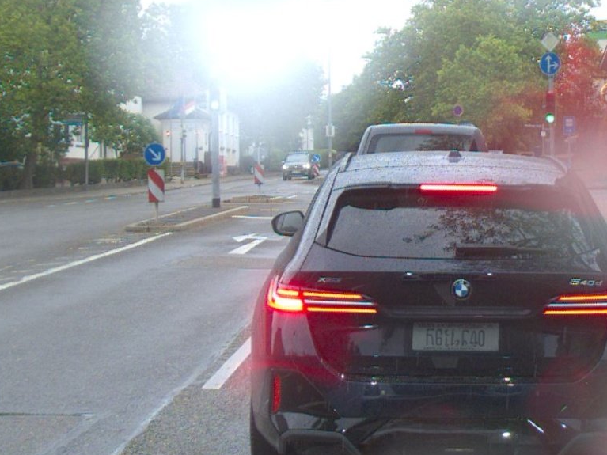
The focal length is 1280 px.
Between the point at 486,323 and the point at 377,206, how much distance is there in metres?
0.64

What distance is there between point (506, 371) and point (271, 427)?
98cm

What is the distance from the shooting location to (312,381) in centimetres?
533

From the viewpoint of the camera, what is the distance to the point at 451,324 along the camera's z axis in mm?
5241

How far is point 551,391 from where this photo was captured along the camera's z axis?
5.23 metres

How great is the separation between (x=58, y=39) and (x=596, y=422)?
53.6 meters

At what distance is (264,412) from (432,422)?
691 millimetres

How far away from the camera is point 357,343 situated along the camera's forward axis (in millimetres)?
5325

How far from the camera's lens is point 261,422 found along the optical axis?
17.7 ft

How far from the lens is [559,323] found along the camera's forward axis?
5.34m

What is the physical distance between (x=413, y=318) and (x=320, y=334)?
1.52ft

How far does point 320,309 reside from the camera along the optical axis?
17.6ft

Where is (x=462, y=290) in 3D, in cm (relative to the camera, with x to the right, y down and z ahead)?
(66, 25, 526)

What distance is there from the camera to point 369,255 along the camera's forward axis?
5.27m

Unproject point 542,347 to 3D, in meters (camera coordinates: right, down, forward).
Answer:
(0.98, 0.47, 5.22)

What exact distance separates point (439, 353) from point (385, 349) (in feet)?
0.72

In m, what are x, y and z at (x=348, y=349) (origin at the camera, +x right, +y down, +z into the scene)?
(0.19, 0.48, 5.34)

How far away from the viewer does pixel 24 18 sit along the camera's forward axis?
56.3 meters
